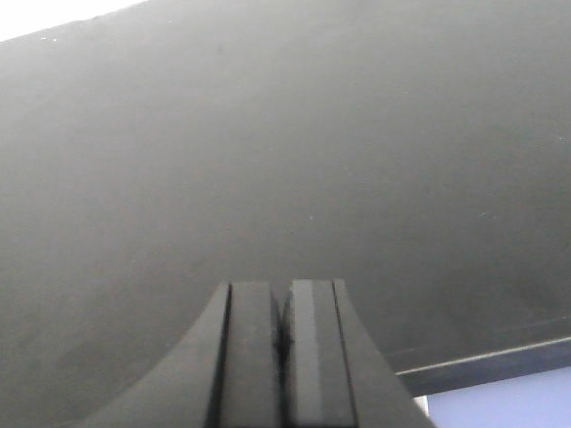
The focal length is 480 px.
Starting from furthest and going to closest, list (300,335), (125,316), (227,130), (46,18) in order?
(46,18) > (227,130) > (125,316) > (300,335)

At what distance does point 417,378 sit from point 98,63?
0.57 m

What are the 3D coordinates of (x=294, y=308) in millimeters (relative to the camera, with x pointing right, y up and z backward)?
(2, -19, -101)

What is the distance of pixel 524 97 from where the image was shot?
35.3 centimetres

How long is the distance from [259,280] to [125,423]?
0.22 meters

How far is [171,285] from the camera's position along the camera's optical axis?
29.6 centimetres

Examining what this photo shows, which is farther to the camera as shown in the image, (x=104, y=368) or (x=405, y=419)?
(x=104, y=368)

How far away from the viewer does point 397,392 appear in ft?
0.25

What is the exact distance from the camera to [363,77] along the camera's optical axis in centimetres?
43.0

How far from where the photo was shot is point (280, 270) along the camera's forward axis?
0.28m

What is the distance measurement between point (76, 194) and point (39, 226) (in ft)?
0.13

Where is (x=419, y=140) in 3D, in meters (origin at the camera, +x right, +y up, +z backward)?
(0.095, 0.052, -0.344)

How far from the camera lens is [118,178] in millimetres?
403

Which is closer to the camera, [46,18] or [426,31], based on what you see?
[426,31]

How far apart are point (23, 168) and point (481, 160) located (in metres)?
0.40

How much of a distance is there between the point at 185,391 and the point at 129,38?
68.1 cm

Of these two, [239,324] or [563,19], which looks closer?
[239,324]

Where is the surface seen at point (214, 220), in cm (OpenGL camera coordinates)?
(-4.8, -0.5, -33.1)

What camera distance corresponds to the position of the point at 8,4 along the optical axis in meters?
0.76

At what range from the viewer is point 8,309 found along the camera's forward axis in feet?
1.03

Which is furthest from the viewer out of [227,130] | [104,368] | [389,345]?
[227,130]

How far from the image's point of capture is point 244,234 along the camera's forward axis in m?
0.31

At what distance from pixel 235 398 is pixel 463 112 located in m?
0.33
